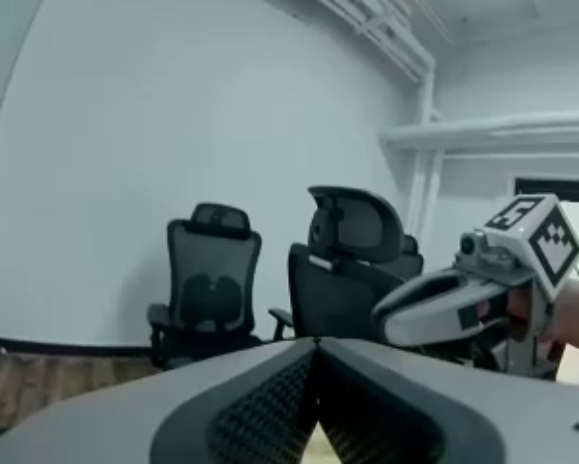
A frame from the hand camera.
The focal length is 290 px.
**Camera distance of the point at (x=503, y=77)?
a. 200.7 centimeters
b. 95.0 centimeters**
a

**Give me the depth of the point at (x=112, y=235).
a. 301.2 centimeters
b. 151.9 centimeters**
b

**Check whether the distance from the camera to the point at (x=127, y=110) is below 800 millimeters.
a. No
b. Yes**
a

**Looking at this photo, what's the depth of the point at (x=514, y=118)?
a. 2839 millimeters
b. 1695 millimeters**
b

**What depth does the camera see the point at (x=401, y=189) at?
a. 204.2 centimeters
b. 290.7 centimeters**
b

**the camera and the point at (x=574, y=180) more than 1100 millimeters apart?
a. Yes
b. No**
a

